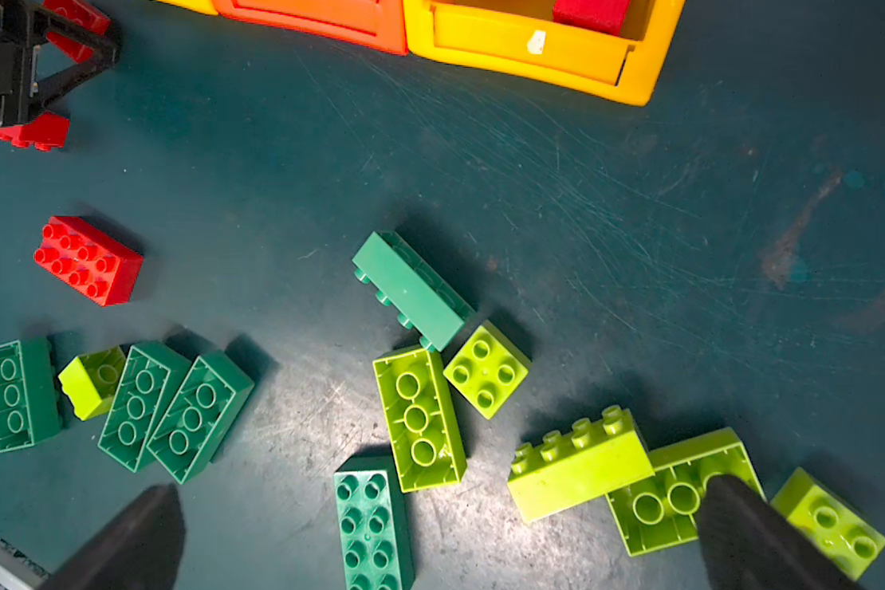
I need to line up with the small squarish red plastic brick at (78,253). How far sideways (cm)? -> Left by 22.1 centimetres
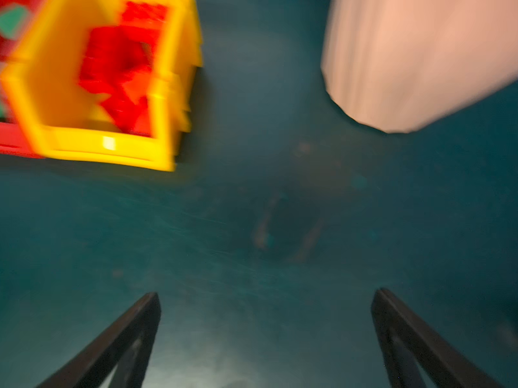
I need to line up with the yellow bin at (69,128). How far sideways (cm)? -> Left by 17.5 centimetres
